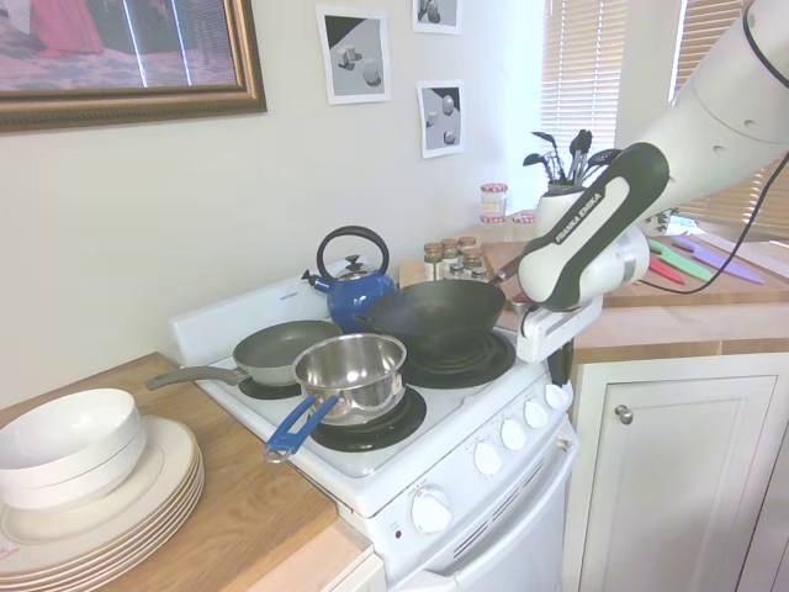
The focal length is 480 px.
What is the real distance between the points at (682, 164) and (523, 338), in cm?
35.3
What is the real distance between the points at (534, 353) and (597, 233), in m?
0.263
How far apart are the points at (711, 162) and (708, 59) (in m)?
0.089
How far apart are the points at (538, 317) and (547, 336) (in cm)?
3.9
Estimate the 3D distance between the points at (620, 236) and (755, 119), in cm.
15.6
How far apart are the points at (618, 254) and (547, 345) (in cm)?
20.0
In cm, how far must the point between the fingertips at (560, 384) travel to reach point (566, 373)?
3.0
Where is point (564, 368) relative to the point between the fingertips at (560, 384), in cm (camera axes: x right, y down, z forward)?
-0.4, -3.3, -2.9
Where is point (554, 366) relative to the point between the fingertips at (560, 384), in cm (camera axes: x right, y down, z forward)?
-1.9, -3.4, -2.6
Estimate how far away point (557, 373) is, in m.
0.831
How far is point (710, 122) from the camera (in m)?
0.430
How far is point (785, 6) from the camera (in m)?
0.362
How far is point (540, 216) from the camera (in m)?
0.706
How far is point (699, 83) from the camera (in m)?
0.433
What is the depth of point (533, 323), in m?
0.730
